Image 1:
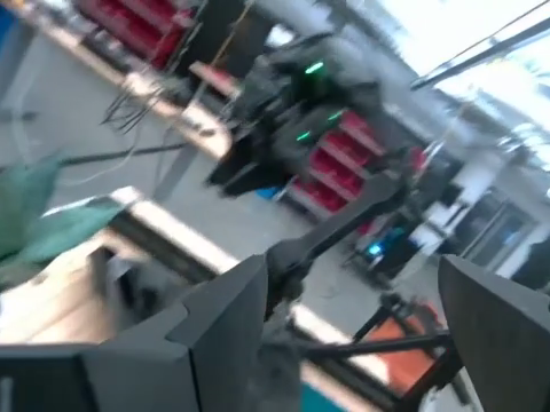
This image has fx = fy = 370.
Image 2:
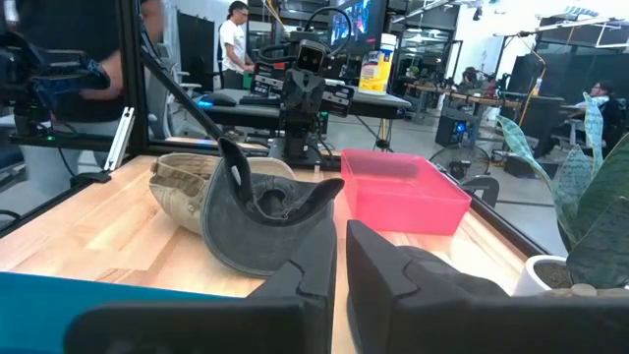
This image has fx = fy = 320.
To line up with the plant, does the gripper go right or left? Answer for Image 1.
Left
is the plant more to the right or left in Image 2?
Right
